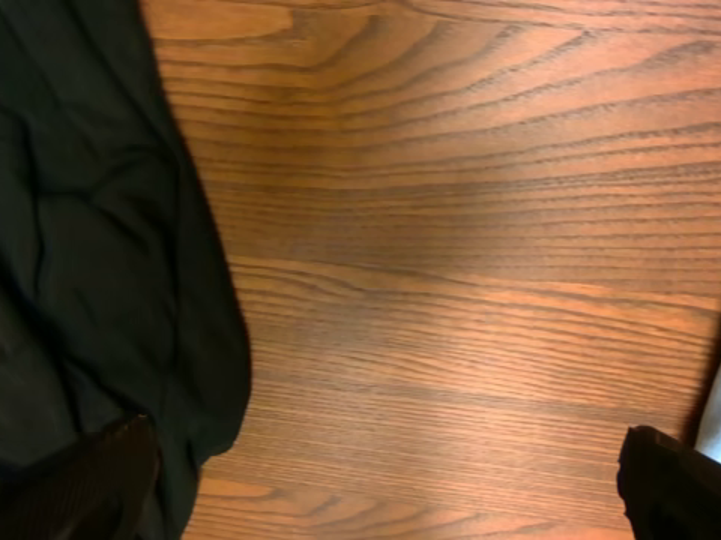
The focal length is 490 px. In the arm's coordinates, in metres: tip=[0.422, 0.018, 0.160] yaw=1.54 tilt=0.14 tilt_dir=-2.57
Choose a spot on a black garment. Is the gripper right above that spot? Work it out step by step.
Black garment: at (63, 239)
Going straight down, the gripper lands at: (416, 230)
Gap right in the image ≈ -0.186 m
Gap up in the image ≈ -0.008 m
Image right, in the arm's axes = (cos(yaw), sin(yaw)) = (cos(1.54), sin(1.54)) = (0.031, 1.000)
Image up, in the arm's axes = (-sin(yaw), cos(yaw)) = (-1.000, 0.031)
Move = gap right · image right + gap up · image up = -0.186 · (0.031, 1.000) + (-0.008) · (-1.000, 0.031) = (0.002, -0.186) m
New position = tip + move = (0.422, 0.018) + (0.002, -0.186) = (0.424, -0.168) m
Length of the move = √(0.002² + (-0.186)²) = 0.186 m
Lined up (within 0.02 m)? 0.186 ≥ 0.02, so no
